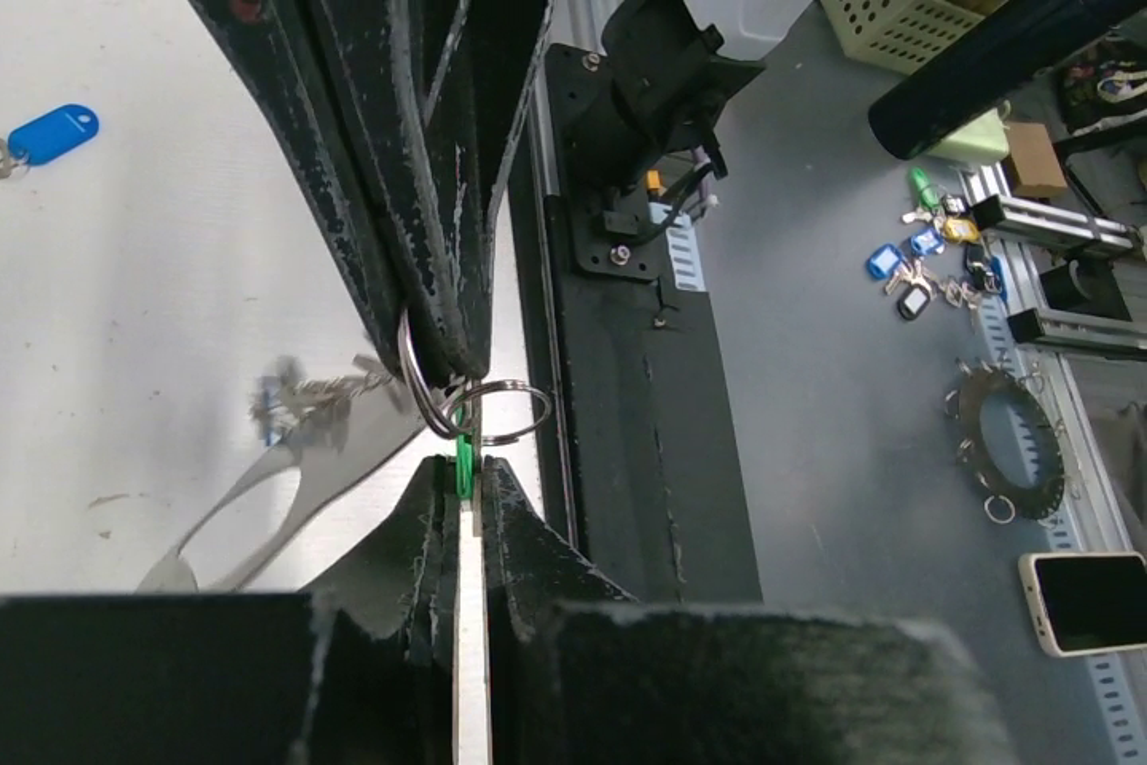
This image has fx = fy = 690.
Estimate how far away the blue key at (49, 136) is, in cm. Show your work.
Actual size ≈ 4.7 cm
Edges: (13, 154), (94, 114)
Size in pixels = √((94 - 13)² + (154 - 114)²) = 90 px
Depth = focal length × actual size / size in pixels = 690 × 4.7 / 90 = 36.0 cm
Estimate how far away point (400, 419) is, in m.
0.39
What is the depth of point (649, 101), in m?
0.43
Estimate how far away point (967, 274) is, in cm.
66.6
